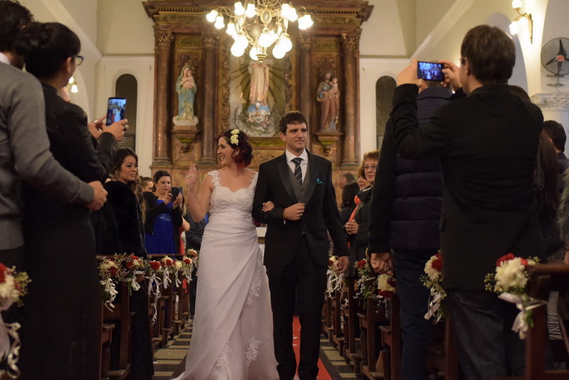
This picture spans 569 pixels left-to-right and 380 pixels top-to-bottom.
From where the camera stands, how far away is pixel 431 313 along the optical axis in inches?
127

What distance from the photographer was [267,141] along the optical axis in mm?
14113

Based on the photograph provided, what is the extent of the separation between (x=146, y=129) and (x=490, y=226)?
502 inches

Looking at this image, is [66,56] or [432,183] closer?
[66,56]

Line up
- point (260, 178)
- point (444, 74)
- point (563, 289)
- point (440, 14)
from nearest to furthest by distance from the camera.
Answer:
point (563, 289), point (444, 74), point (260, 178), point (440, 14)

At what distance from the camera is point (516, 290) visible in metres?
2.28

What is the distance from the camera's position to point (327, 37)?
14568mm

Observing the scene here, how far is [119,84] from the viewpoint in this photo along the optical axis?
49.0 feet

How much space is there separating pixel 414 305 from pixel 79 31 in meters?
11.5

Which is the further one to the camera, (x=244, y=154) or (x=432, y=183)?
(x=244, y=154)

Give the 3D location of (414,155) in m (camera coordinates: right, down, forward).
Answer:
(0.53, -0.14, 2.74)

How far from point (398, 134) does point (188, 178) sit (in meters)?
2.52

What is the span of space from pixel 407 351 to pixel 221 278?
5.84ft

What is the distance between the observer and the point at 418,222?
339 centimetres

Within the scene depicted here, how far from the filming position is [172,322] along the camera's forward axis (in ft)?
25.0

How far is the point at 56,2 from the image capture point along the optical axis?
37.7ft

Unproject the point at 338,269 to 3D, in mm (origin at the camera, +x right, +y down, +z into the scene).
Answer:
(374, 547, 4655)

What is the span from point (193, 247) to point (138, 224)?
4.45 meters

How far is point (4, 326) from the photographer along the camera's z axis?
86.2 inches

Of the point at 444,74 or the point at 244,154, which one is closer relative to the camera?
the point at 444,74

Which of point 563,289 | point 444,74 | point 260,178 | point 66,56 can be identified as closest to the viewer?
point 563,289

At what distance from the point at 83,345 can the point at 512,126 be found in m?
1.87

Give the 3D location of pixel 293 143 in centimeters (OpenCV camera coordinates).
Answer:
(6, -34, 474)
